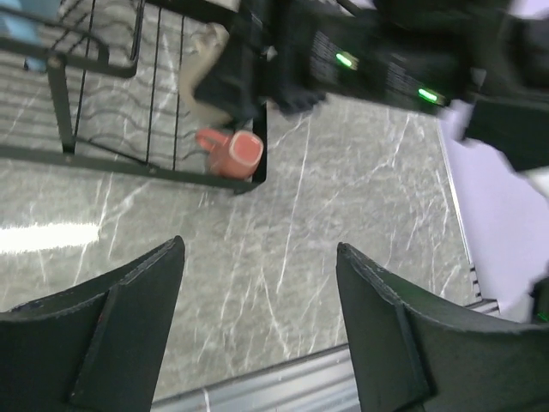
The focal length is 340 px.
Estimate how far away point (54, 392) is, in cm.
6.6
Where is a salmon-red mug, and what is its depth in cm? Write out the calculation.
Pixel: (235, 154)
Edges: (227, 177), (230, 135)
Apparent size = √((230 - 227)² + (177 - 135)²) = 42 px
Real size ≈ 5.8 cm
Depth = focal length × real size / apparent size = 340 × 5.8 / 42 = 47.0 cm
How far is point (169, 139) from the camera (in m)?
0.493
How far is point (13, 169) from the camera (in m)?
0.411
